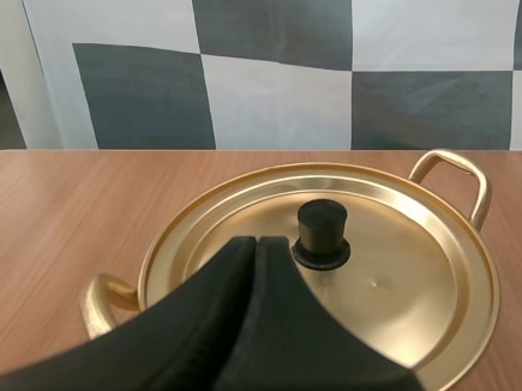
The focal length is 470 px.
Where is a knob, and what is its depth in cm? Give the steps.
Pixel: (322, 232)
Edge pixels: (321, 199), (321, 271)
Span in the image = 271 - 199 = 72 px
True span ≈ 3.4 cm
Depth = focal length × true span / span in the image = 470 × 3.4 / 72 = 22.2 cm
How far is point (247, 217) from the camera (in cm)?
26.5
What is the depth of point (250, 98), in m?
0.488
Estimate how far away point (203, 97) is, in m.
0.504
